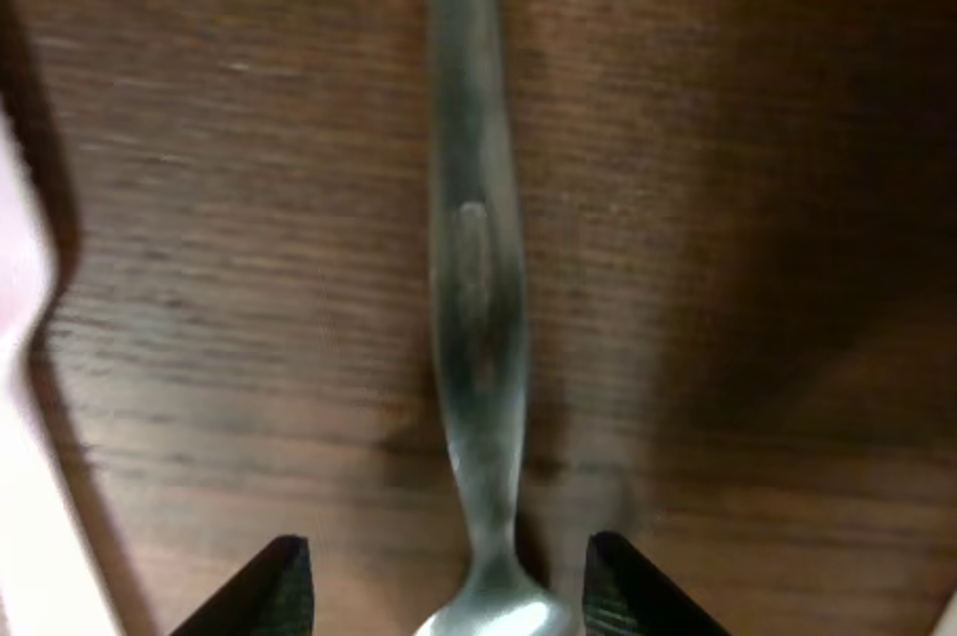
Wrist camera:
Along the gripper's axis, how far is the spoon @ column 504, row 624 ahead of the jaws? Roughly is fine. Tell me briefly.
Estimated 1 cm.
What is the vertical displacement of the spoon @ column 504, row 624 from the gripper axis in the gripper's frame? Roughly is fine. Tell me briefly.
Jog 2 cm down.
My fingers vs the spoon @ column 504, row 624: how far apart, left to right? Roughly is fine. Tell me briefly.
Roughly 1 cm to the right.
